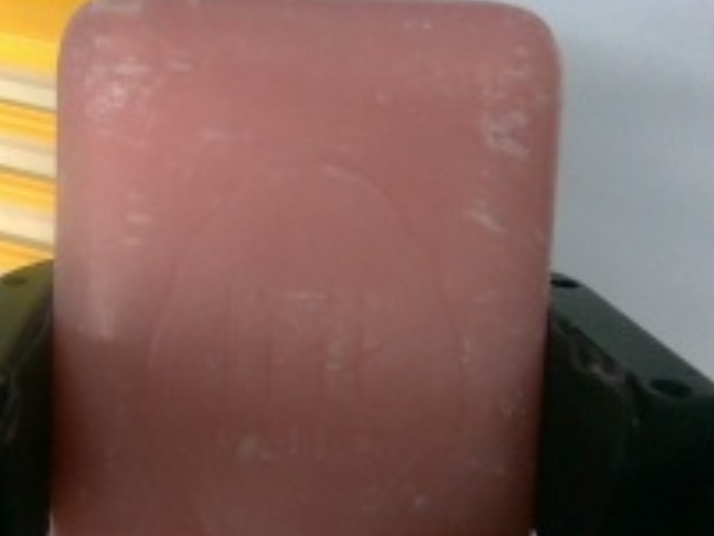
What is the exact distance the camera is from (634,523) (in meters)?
0.075

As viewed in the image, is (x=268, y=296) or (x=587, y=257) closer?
(x=268, y=296)

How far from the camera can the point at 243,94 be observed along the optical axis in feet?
0.236

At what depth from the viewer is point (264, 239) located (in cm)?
7.0

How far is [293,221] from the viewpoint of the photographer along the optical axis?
7.0 cm

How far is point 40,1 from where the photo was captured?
0.178 meters

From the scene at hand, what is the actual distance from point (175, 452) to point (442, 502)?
0.085ft

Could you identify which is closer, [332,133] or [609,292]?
[332,133]

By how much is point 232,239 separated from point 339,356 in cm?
1.5

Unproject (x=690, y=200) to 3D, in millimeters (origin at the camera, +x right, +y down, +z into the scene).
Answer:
(82, -17, 216)

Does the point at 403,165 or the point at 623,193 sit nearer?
the point at 403,165

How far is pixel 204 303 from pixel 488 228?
0.088ft

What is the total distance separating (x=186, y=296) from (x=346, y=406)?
1.8 centimetres

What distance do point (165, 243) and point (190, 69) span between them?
0.017 meters

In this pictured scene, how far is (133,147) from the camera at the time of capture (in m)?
0.070

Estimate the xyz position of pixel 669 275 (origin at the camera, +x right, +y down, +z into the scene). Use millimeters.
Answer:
(77, 2, 216)

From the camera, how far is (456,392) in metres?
0.076

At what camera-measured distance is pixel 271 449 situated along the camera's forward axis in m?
0.074

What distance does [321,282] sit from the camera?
2.80 inches

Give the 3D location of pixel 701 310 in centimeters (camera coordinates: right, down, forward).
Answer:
(8.5, 1.1, 21.6)

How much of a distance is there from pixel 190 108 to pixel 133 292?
1.8cm
